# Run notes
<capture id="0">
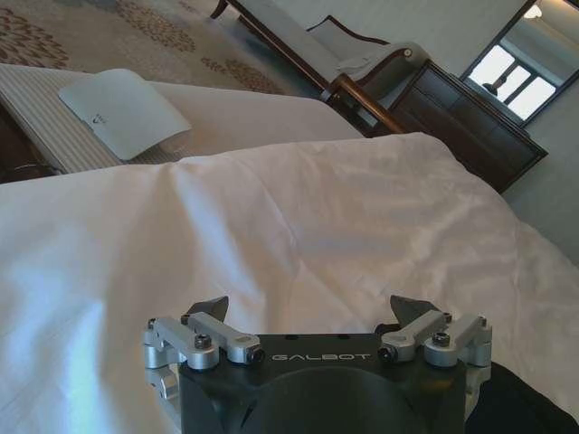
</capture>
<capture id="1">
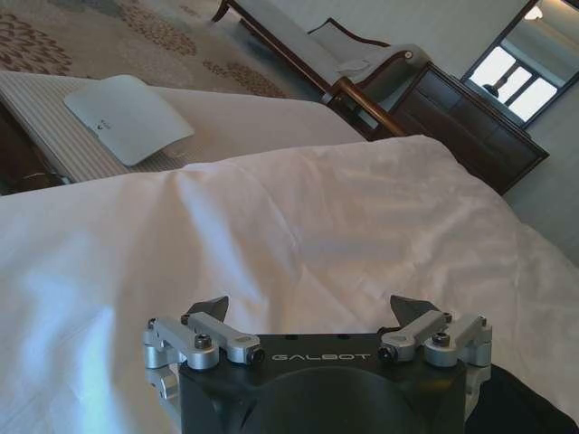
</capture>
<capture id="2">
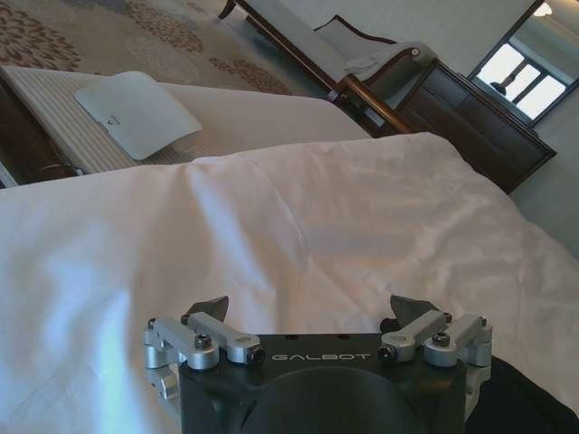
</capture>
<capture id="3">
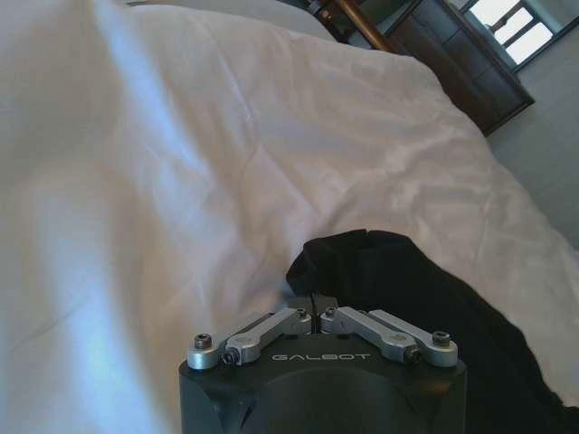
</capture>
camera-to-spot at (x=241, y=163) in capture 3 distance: 0.308 metres
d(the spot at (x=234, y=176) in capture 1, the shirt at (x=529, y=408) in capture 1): 0.395 metres
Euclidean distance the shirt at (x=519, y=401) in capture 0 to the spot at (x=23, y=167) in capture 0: 0.525 metres
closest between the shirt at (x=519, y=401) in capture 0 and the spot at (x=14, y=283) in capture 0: the spot at (x=14, y=283) in capture 0
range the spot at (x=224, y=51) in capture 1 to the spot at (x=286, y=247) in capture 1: 2.908 metres
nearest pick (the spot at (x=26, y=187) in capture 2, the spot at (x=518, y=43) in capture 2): the spot at (x=26, y=187) in capture 2
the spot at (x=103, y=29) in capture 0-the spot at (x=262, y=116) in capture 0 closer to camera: the spot at (x=262, y=116) in capture 0
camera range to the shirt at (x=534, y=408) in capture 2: 0.366 metres
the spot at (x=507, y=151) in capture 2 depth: 2.685 metres
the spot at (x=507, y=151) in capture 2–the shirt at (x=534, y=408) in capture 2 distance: 2.792 metres
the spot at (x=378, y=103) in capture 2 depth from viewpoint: 1.701 metres
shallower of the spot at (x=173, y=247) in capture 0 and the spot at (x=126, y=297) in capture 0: the spot at (x=126, y=297) in capture 0
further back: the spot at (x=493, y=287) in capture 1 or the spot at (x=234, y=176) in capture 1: the spot at (x=493, y=287) in capture 1
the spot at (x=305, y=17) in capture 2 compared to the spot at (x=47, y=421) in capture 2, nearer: the spot at (x=47, y=421) in capture 2
